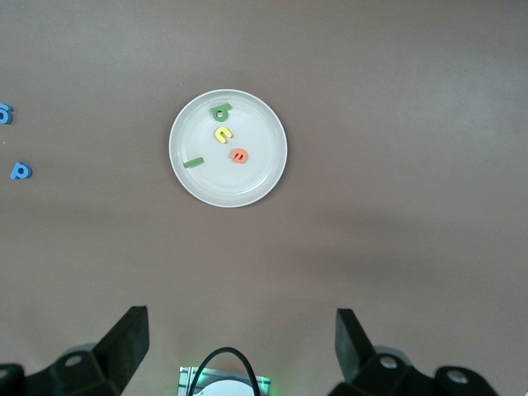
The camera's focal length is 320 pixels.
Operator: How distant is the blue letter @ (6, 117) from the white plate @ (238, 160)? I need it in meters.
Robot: 0.40 metres
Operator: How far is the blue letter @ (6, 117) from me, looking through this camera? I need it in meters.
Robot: 0.53 metres
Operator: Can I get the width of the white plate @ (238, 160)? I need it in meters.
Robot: 0.20 metres
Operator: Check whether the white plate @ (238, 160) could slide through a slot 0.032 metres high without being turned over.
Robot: Yep
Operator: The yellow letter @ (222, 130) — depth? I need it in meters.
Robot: 0.55 metres
